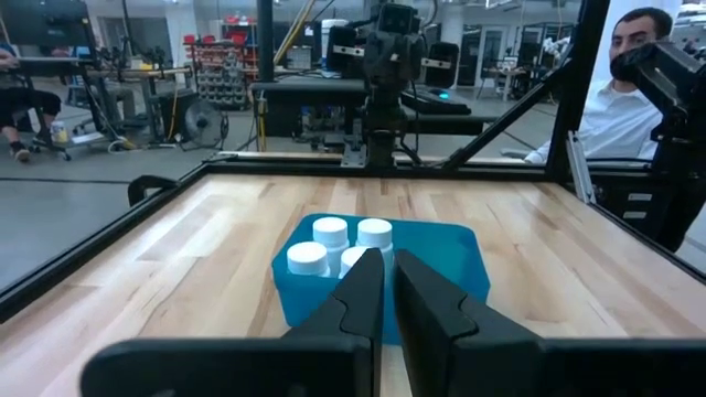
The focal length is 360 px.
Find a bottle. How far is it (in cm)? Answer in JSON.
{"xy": [307, 264], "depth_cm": 32.1}
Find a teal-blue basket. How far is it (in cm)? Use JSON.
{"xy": [442, 243], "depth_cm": 40.7}
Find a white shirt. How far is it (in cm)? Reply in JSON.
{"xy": [621, 117], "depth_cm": 110.4}
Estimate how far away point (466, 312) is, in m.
0.066
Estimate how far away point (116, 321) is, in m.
0.356
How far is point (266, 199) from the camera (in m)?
0.662
